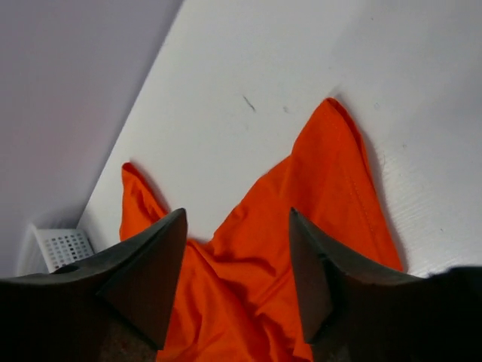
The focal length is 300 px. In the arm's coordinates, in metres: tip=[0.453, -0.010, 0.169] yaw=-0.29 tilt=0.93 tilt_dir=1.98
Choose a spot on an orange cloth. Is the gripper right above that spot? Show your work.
Orange cloth: pixel (235, 311)
Going straight down, the gripper lands at: (353, 173)
Gap right in the image ≈ -0.128 m
Gap up in the image ≈ -0.187 m
Image right, in the arm's axes = (cos(yaw), sin(yaw)) = (cos(-0.29), sin(-0.29)) = (0.958, -0.286)
Image up, in the arm's axes = (-sin(yaw), cos(yaw)) = (0.286, 0.958)
Move = gap right × image right + gap up × image up = -0.128 × (0.958, -0.286) + (-0.187) × (0.286, 0.958) = (-0.176, -0.143) m
Goal = tip + move = (0.453, -0.010) + (-0.176, -0.143) = (0.277, -0.153) m
Distance to move = √((-0.176)² + (-0.143)²) = 0.227 m
Lined up (within 0.02 m)? 0.227 ≥ 0.02, so no
